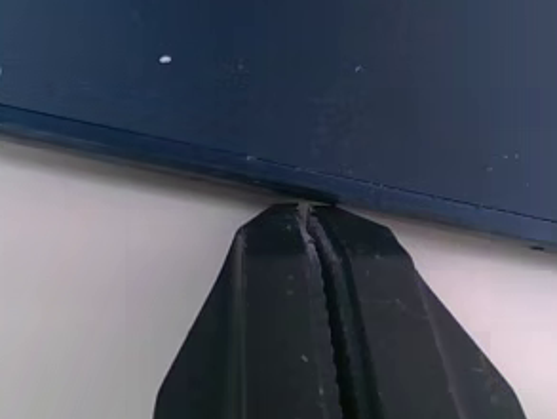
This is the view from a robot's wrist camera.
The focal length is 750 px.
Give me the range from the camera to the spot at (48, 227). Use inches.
about 4in

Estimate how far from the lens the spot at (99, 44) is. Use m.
about 0.09m

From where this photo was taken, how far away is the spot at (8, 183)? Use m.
about 0.09m

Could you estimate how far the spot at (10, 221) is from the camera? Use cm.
about 9cm

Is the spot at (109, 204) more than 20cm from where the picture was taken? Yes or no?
no

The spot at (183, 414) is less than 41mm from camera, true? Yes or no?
no

